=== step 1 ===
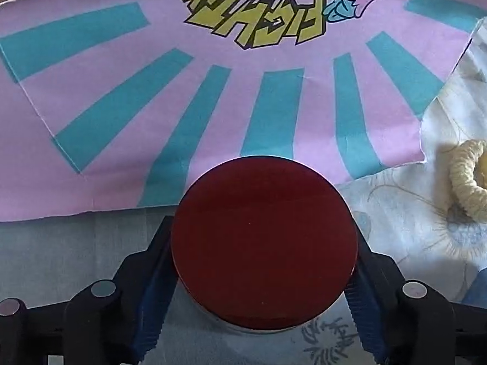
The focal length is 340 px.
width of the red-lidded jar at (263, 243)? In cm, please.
5.4cm

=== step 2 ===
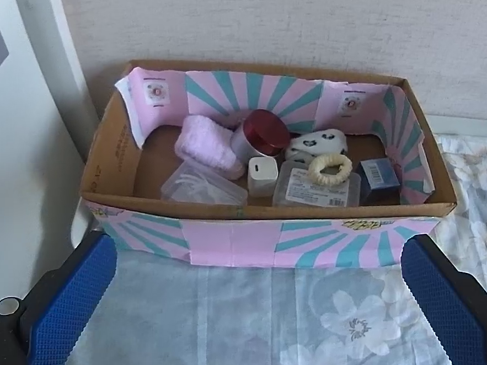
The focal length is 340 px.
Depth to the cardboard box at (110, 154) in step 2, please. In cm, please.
30.3cm

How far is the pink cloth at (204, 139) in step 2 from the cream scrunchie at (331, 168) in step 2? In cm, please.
14.2cm

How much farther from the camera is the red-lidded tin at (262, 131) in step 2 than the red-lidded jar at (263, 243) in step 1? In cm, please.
27.7cm

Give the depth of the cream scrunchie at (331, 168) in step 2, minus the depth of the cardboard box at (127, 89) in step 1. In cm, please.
27.1cm

